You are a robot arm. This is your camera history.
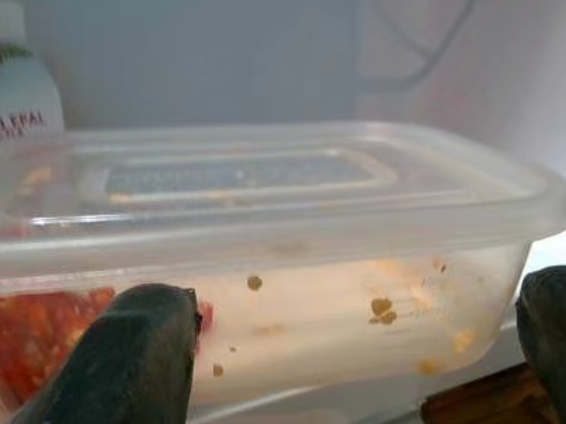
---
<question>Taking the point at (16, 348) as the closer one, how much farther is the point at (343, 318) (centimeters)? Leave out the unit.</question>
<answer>3.3</answer>
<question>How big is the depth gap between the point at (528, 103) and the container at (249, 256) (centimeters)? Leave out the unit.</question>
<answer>18.6</answer>
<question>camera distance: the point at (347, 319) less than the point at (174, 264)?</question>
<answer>no</answer>
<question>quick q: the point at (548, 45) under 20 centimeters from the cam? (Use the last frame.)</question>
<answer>no</answer>
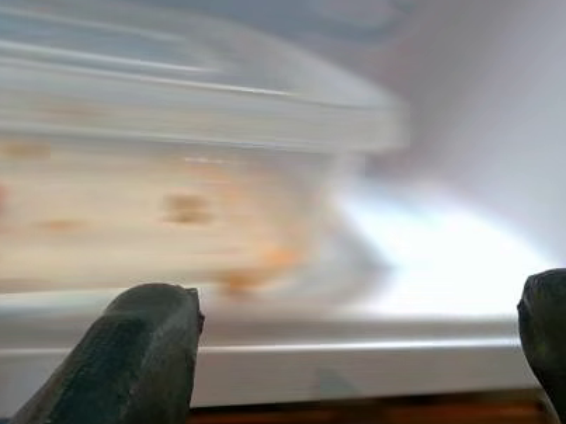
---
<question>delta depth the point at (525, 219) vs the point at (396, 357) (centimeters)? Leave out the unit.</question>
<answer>5.7</answer>
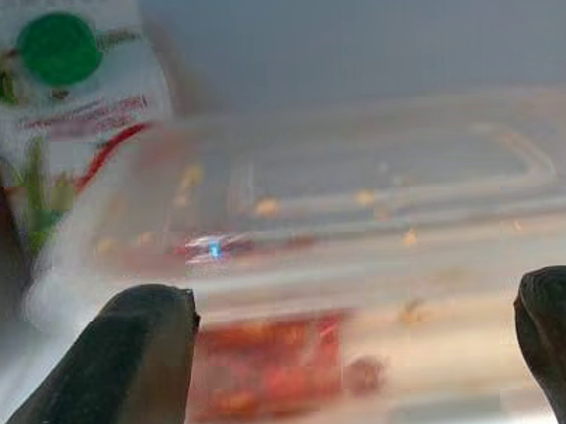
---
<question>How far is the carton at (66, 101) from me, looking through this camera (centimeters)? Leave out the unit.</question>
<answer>22.3</answer>
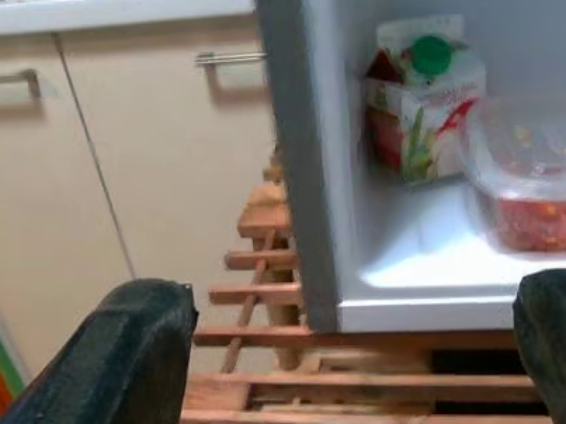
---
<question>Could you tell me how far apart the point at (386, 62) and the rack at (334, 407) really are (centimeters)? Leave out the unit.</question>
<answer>24.0</answer>
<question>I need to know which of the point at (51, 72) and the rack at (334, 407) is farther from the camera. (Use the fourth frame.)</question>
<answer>point at (51, 72)</answer>
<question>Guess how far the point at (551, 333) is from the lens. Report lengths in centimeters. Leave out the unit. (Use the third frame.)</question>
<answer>8.5</answer>
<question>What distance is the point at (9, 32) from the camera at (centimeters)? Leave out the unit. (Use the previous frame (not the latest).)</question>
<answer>22.5</answer>
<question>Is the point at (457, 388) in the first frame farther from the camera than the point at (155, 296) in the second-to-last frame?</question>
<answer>yes</answer>
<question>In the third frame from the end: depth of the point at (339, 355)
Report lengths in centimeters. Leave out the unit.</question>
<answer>16.5</answer>
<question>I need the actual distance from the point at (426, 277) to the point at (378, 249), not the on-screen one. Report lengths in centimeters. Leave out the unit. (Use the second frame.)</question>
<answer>2.2</answer>
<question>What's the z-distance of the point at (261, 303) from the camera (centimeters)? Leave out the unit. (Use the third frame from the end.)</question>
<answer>16.1</answer>
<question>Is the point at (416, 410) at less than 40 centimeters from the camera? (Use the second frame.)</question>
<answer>yes</answer>
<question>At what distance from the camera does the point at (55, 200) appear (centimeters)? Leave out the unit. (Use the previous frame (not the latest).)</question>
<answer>21.6</answer>
